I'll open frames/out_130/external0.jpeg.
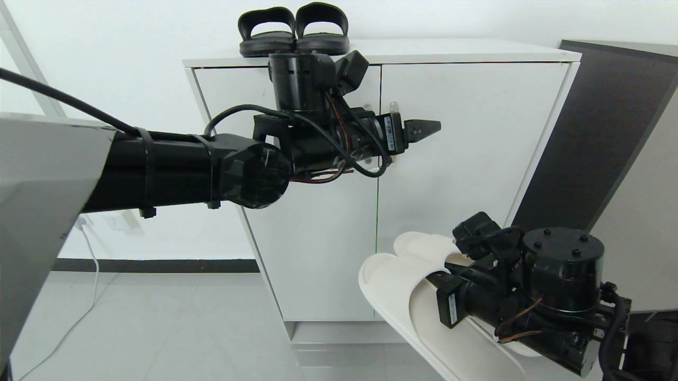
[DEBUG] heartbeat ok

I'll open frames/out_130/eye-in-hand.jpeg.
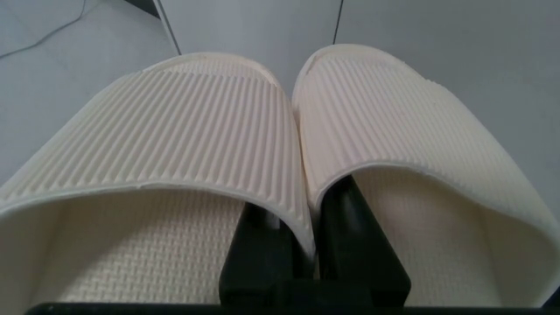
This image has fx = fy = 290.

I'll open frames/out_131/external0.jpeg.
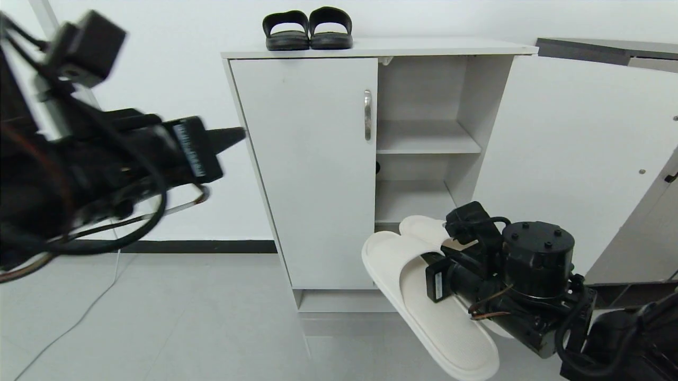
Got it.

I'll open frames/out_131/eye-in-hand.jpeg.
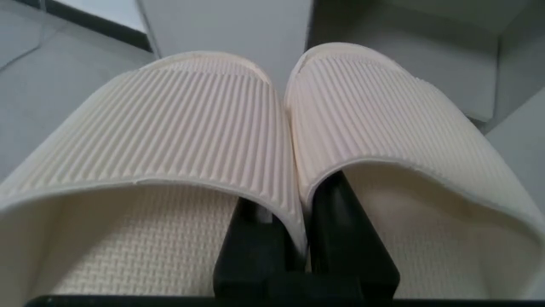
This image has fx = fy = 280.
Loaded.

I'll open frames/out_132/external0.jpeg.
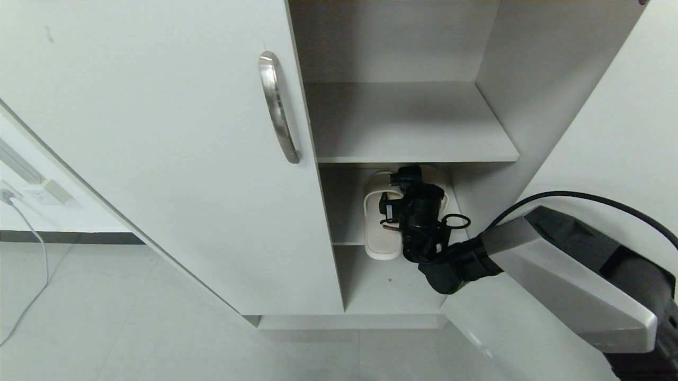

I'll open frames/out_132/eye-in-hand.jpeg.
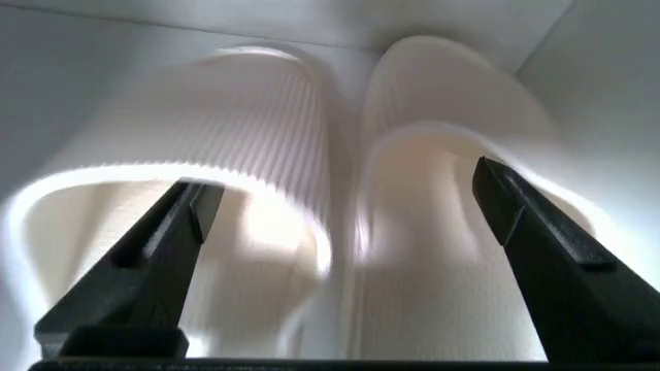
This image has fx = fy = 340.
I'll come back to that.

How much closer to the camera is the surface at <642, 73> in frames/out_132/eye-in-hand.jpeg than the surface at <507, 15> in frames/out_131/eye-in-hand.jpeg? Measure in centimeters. 32.1
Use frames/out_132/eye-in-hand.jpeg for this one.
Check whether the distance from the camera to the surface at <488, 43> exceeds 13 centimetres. yes
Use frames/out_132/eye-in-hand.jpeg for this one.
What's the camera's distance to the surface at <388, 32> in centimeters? 19.5
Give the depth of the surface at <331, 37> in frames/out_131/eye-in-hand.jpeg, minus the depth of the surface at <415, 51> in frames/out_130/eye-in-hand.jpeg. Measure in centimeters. 8.5
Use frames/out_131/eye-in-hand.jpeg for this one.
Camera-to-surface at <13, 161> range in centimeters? 73.0
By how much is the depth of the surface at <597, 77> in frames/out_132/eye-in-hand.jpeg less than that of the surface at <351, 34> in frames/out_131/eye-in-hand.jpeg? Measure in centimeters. 35.0
